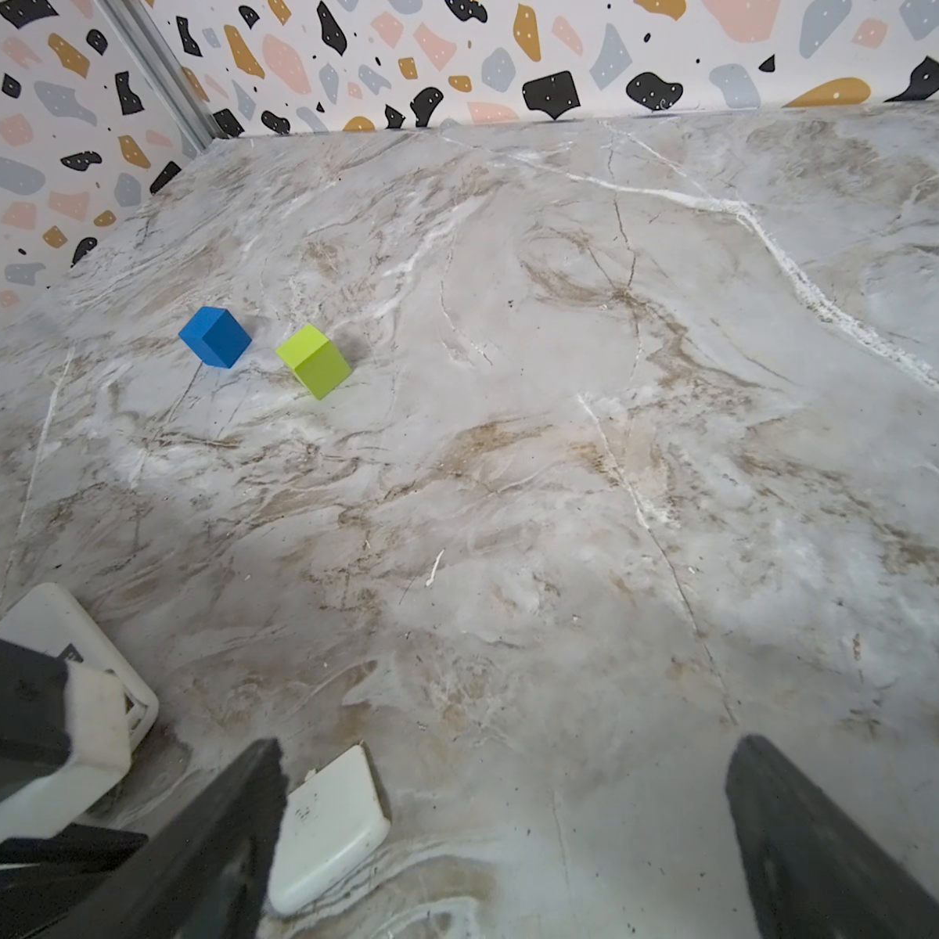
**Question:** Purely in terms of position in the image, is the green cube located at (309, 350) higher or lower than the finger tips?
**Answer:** higher

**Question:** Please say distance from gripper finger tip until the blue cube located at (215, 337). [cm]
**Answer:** 39.1 cm

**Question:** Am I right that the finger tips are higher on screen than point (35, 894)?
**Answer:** yes

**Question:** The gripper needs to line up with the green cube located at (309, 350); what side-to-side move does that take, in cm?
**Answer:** left 12.2 cm

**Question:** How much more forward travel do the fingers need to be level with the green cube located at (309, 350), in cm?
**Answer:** 27.1 cm

